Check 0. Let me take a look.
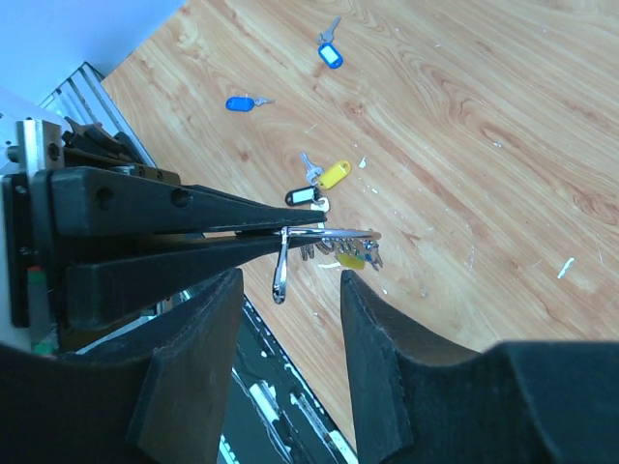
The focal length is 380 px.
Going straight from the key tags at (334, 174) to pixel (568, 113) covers 11 in.
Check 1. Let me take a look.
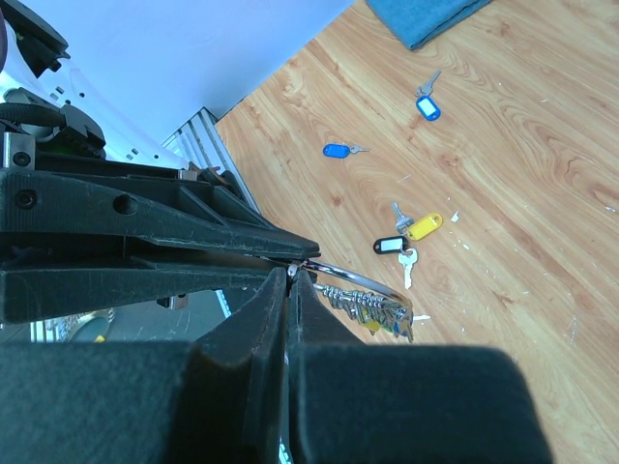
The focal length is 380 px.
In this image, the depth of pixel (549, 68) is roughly 20 in.
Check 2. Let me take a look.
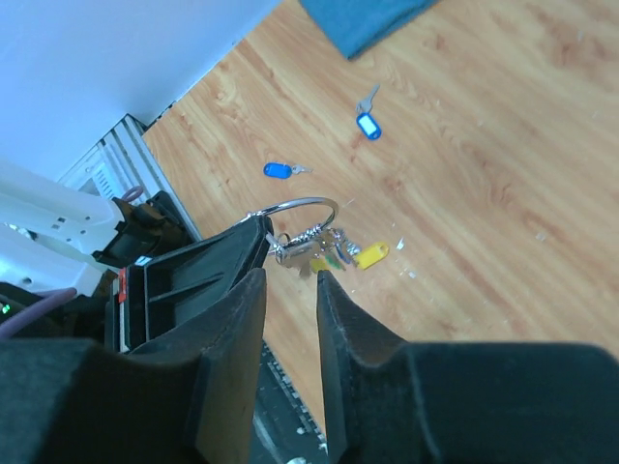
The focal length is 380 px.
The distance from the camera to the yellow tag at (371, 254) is 20 in.
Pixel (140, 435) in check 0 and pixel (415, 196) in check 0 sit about 17 in from each other.
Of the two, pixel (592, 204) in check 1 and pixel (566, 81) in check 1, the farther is pixel (566, 81) in check 1.
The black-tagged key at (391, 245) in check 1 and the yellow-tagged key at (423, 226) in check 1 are 2 in apart.
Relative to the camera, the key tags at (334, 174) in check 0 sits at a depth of 19 in.
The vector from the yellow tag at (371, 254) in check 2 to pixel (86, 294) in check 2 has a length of 13 in.
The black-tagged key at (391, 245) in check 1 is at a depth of 20 in.
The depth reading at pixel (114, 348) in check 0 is 3 in.
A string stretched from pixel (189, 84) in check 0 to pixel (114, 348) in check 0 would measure 25 in.
